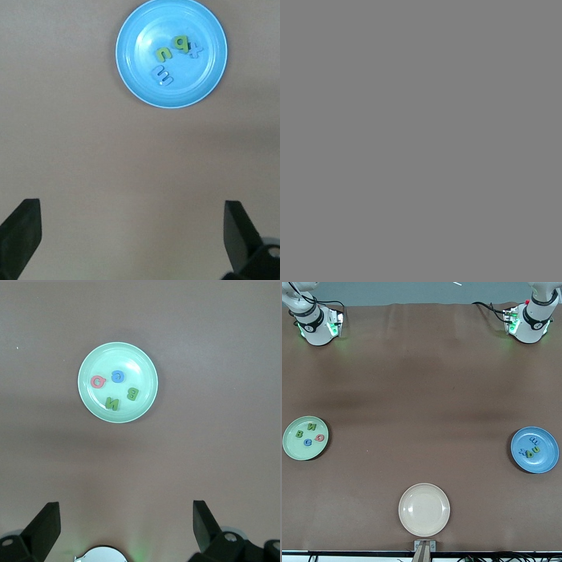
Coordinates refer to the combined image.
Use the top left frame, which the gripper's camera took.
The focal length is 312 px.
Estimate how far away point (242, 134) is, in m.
0.603
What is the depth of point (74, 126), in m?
0.609
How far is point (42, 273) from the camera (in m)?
0.665
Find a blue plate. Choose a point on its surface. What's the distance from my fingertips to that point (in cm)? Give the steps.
Where the fingertips would meet: pixel (132, 218), depth ≈ 16.4 cm
Blue plate: pixel (142, 33), depth ≈ 57.1 cm
Forward = object depth − fingertip depth = 57.1 − 16.4 = 40.7 cm
Right of the fingertips ≈ -0.7 cm
Down from the fingertips ≈ -18.5 cm
Distance = √(forward² + right² + down²) = √(40.7² + (-0.7)² + (-18.5)²) = 44.7 cm
